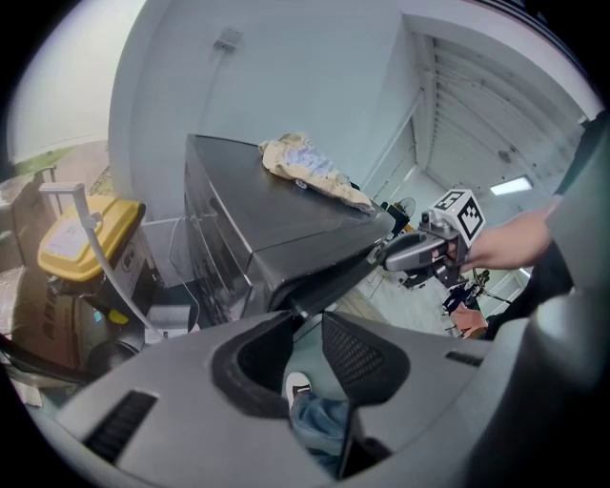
Is point (372, 122) less than 80 centimeters out from the lens?
Nope

Where along the depth axis is point (348, 241), counting from the camera? Use a full sentence.
The distance from the camera to point (348, 241) is 18.5 centimeters.

At what distance from the camera does point (382, 185) appear? Use a full sentence.
Point (382, 185) lies at roughly 310.5 centimeters from the camera.

Distance between point (382, 185) and point (269, 254) please
Use a full sentence.
Point (269, 254) lies at a distance from point (382, 185) of about 381.9 centimeters.

Calculate the distance from point (279, 170) to point (372, 122). Use a full sentence.
The vector from point (279, 170) to point (372, 122) has a length of 146.0 centimeters.

Check if point (374, 244) is closer to camera than point (397, 157).
Yep

depth of point (269, 254)
Use a full sentence.
The distance between the lens and point (269, 254) is 11.0 centimeters.

Guess how far point (279, 170) is from the lens. Use a full sentence.
In this image, the depth of point (279, 170) is roughly 24.3 centimeters.

